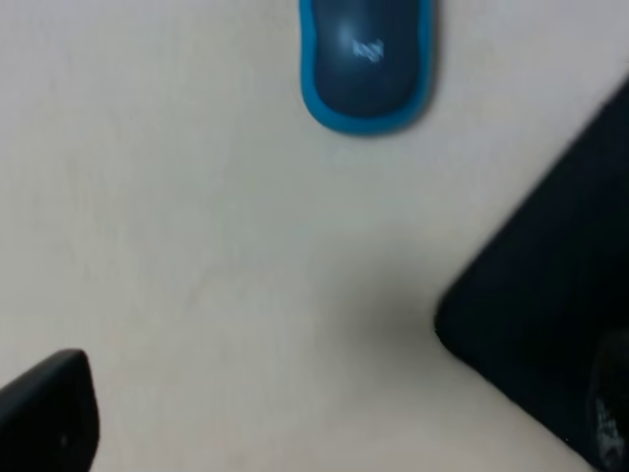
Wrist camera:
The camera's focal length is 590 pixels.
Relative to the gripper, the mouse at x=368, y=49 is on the right.
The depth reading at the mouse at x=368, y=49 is 0.24 m.
